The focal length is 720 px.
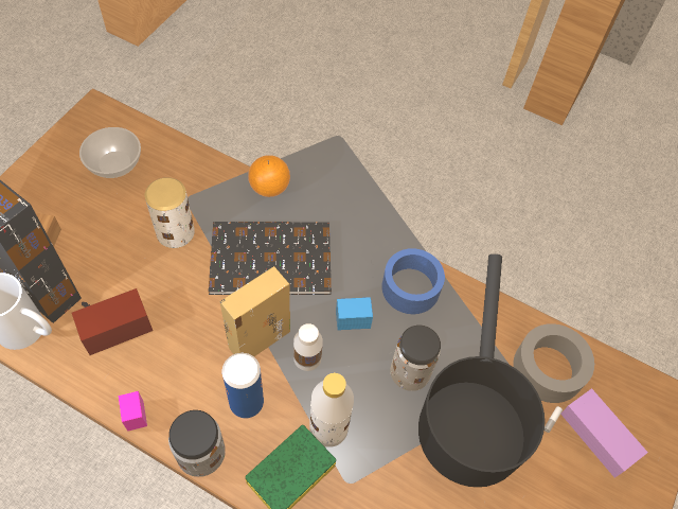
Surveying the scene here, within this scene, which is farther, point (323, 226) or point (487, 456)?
point (323, 226)

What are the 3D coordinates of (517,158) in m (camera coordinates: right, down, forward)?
(0.560, -0.301, 2.264)

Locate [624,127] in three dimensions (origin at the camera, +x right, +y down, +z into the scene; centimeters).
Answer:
(93.2, -41.3, 235.5)

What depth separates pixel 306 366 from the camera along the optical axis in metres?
1.129

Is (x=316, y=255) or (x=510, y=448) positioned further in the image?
(x=316, y=255)

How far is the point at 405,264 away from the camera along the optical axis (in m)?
1.237

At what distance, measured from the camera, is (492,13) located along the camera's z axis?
261.1cm

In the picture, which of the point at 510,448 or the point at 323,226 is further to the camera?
the point at 323,226

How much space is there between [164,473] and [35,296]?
77.2cm

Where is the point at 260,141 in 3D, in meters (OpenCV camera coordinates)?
(-0.246, -0.352, 2.246)

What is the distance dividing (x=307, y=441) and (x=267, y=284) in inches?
9.37

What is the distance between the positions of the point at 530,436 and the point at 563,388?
0.303ft

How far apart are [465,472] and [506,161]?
4.676 feet

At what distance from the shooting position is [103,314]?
3.663 feet

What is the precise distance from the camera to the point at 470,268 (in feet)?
6.711

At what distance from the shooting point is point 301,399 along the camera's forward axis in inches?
44.12

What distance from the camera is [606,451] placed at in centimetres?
106.6

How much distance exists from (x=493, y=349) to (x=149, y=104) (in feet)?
5.271

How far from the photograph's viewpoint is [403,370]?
108.0 cm

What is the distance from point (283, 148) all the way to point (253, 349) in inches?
47.48

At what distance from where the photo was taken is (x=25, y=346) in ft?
3.736
